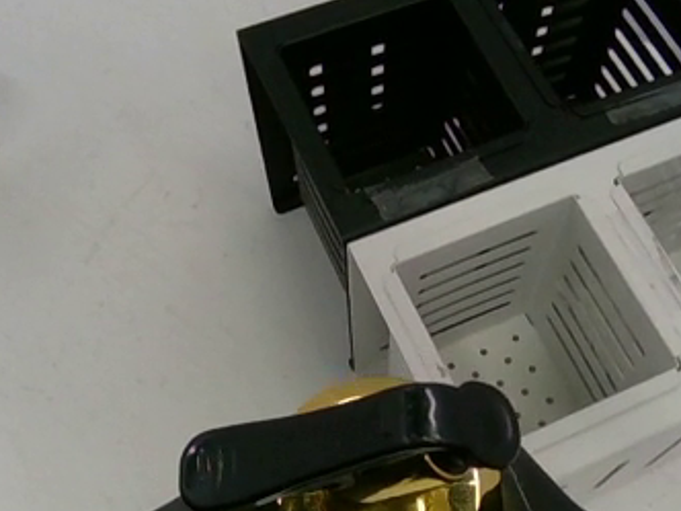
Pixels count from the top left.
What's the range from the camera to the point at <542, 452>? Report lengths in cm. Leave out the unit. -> 25.0
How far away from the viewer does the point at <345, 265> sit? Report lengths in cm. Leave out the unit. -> 32.7
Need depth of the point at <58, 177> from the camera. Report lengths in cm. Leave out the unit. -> 46.8
